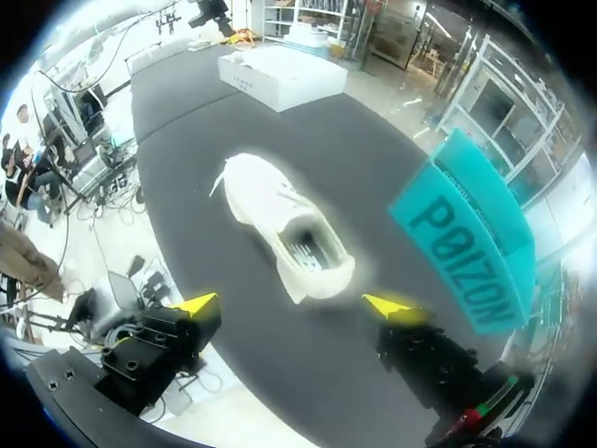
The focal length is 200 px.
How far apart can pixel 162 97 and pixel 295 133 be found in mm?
606

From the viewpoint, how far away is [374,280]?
30.8 cm

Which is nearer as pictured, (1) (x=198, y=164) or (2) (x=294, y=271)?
(2) (x=294, y=271)

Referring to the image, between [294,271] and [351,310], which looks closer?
[294,271]

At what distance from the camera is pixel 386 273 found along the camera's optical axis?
0.314 metres

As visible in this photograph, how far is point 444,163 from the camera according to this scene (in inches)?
16.44

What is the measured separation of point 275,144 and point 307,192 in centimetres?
14.9

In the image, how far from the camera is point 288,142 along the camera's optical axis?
427mm

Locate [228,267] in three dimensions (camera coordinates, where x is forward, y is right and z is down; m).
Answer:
(0.300, -0.103, 0.065)

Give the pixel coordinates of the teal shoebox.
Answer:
[466, 243]

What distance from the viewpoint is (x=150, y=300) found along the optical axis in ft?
2.546

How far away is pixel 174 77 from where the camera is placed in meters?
0.629

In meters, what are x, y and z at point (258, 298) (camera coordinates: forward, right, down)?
(0.284, -0.051, 0.109)

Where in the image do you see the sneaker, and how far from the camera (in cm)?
(284, 229), 23.0 cm

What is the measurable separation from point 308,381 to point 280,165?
1.309 ft

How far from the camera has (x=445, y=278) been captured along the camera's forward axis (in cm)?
30.1

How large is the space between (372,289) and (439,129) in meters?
2.850

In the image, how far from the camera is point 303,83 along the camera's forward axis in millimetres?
441

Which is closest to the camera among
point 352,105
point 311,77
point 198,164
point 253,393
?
point 253,393
